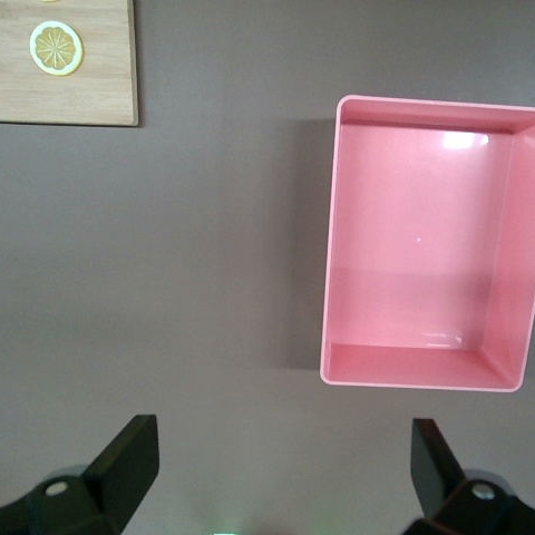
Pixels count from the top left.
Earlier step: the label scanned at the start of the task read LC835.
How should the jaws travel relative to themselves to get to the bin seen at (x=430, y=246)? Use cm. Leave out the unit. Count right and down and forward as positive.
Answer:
(17, -4, 41)
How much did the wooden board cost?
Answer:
The photo can't show that.
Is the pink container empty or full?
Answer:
It's empty.
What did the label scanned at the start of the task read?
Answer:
LC835
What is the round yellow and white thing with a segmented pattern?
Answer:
It looks like a citrus slice, or a flat piece made to look like one.
